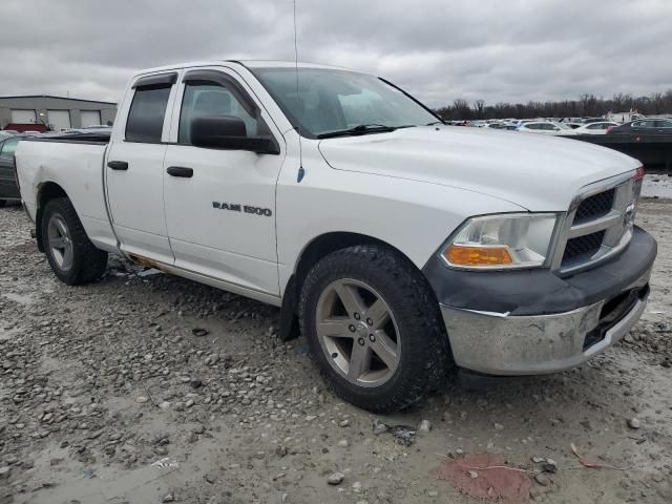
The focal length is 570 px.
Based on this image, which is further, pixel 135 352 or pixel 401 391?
pixel 135 352

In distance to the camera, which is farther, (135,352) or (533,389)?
(135,352)

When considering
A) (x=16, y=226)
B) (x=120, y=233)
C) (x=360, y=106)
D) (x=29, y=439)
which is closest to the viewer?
(x=29, y=439)

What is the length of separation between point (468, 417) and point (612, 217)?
49.7 inches

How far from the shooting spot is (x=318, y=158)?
3.09m

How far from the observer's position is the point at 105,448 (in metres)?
2.78

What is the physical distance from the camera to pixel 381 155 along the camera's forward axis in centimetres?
289

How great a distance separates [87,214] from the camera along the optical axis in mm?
4898

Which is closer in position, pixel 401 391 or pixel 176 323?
pixel 401 391

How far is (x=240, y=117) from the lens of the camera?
3.56m

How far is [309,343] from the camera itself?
3.24m

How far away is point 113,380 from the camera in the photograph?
3.49 metres

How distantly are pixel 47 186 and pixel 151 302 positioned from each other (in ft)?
5.40

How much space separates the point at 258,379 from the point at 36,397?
128cm

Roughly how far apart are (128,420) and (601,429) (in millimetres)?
2450

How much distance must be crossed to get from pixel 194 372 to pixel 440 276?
184cm

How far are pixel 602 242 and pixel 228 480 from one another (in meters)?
2.15

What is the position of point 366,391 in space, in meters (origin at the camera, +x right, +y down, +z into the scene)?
(0.16, 0.73, 2.95)

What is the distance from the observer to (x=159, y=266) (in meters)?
4.29

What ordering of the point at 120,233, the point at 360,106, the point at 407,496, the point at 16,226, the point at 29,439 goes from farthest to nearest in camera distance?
1. the point at 16,226
2. the point at 120,233
3. the point at 360,106
4. the point at 29,439
5. the point at 407,496

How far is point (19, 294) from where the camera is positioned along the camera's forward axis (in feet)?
17.3

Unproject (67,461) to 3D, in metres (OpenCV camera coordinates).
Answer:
(-1.27, 0.99, 2.68)

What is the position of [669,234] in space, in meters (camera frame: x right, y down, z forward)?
(4.24, -0.22, 7.21)
